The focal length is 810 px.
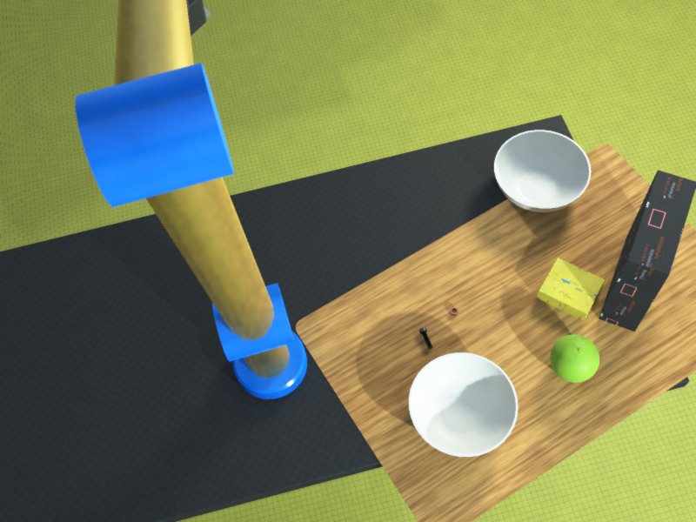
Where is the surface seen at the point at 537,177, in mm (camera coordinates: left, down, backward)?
(-343, -152, -1468)

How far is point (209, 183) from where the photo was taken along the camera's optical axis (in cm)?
68.5

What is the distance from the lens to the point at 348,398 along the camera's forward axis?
1.298 m

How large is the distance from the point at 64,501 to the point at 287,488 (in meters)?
0.346

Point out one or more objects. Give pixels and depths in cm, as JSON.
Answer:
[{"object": "bowl", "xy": [463, 404], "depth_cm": 127.5}, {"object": "box", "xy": [648, 250], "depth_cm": 115.9}]

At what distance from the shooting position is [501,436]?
1217 millimetres

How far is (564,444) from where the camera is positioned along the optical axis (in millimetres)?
1239

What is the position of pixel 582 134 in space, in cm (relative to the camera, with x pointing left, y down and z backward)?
(-72.3, -39.0, -249.6)

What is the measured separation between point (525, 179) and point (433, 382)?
429mm

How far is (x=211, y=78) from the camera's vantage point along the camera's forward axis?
270.8cm

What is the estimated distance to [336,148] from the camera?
253.5 centimetres

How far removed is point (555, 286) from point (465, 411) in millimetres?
259

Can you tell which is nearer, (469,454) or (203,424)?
(469,454)

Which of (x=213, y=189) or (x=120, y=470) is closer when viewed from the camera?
(x=213, y=189)

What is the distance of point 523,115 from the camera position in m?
2.547

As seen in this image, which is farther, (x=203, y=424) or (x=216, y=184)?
(x=203, y=424)

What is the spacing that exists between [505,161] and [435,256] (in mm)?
222

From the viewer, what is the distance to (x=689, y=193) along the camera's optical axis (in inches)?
47.23
